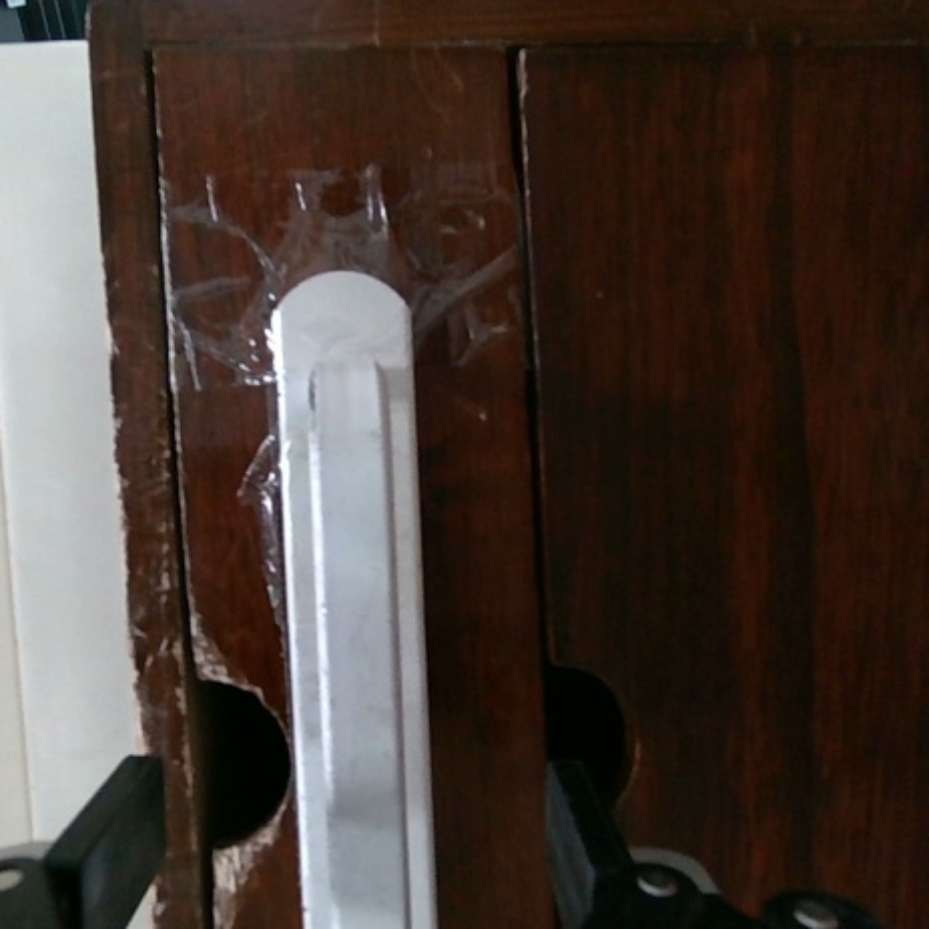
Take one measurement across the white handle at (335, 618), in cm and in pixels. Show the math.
Real size ≈ 3.0 cm
Opposite edges: (287, 621), (421, 615)
Apparent size = √((421 − 287)² + (621 − 615)²) = 134 px
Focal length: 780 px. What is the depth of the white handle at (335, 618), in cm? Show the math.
Distance = focal length × real size / apparent size = 780 × 3.0 / 134 = 17.5 cm
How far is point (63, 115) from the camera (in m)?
0.179
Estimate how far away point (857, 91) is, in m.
0.186
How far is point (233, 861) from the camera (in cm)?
18.0
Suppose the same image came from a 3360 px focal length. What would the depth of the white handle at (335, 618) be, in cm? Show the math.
Distance = focal length × real size / apparent size = 3360 × 3.0 / 134 = 75.2 cm
